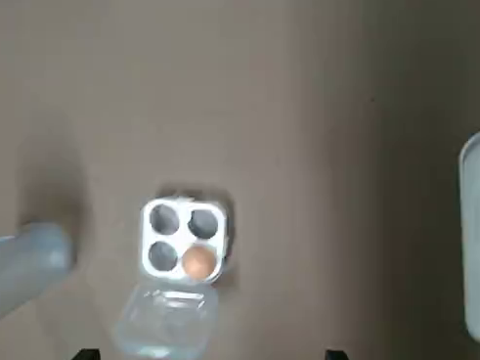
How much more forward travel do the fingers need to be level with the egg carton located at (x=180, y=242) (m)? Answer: 0.317
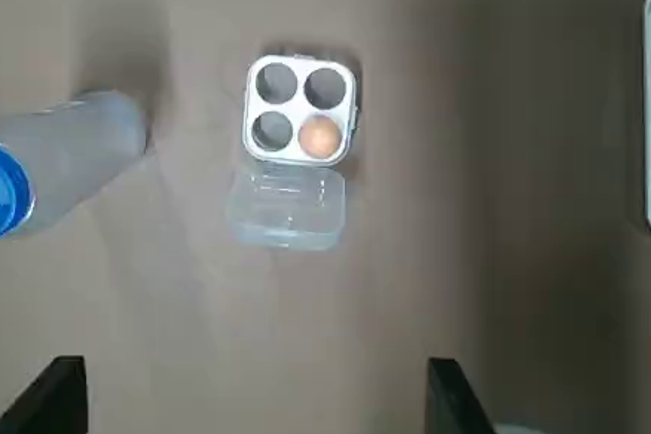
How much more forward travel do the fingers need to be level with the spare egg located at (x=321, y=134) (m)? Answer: 0.401
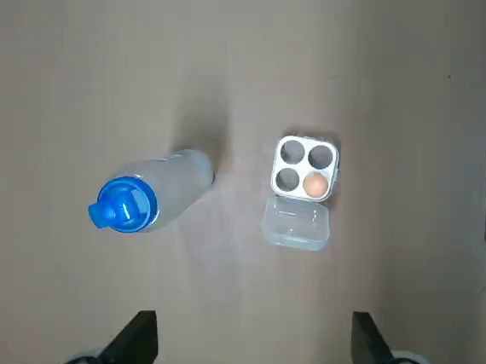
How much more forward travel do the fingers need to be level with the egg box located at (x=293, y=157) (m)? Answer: 0.426
